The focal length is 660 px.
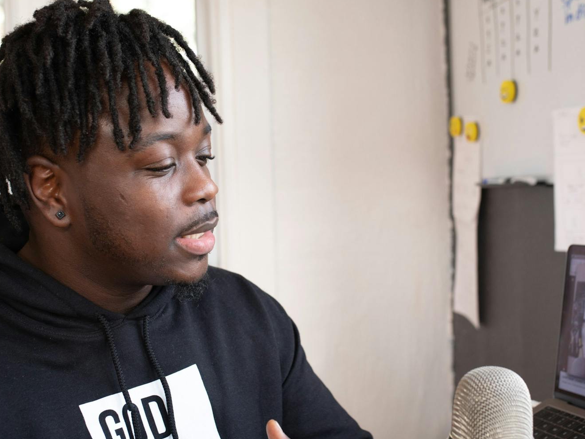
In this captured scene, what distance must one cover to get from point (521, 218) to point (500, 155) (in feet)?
0.68

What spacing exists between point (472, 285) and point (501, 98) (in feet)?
2.16

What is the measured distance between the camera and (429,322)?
2467mm

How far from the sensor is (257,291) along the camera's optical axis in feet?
3.98

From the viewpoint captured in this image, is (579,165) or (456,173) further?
(456,173)

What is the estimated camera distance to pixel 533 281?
6.13ft

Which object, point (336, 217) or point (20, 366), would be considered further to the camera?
point (336, 217)

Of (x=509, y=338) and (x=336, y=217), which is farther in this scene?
(x=336, y=217)

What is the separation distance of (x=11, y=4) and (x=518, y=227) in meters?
1.81

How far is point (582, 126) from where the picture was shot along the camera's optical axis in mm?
1512

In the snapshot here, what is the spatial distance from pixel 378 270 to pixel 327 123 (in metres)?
0.57

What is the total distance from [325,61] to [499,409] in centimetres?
186

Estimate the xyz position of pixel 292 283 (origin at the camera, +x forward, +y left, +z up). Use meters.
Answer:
(2.36, 0.00, -0.23)

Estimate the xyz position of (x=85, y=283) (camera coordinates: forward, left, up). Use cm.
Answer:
(100, 32, -10)

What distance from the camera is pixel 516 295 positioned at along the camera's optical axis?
6.47 ft

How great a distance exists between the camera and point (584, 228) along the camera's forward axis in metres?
1.53

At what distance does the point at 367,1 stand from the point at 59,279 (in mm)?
1753

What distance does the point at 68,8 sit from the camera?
3.31 feet

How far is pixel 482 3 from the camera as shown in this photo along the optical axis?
2073 millimetres

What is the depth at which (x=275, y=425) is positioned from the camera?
76 cm

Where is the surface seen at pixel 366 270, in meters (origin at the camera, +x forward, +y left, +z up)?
(2.42, -0.27, -0.19)

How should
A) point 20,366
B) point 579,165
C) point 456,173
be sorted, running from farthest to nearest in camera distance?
point 456,173 > point 579,165 > point 20,366

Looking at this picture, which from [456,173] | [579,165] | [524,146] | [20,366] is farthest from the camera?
[456,173]
